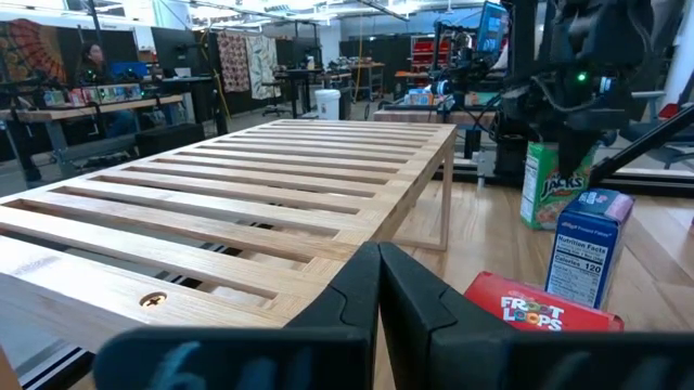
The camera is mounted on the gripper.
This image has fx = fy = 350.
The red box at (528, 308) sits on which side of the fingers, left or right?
right
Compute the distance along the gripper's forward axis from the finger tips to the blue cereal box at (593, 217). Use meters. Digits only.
0.161
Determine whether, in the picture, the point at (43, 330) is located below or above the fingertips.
below
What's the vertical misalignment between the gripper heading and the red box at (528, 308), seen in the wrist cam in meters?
0.058 down
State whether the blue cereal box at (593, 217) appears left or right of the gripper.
right
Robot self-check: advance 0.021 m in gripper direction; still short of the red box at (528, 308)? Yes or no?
yes
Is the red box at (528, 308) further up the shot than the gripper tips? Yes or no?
no
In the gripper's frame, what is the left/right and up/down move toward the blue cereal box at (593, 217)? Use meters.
0.185 right, 0.055 down
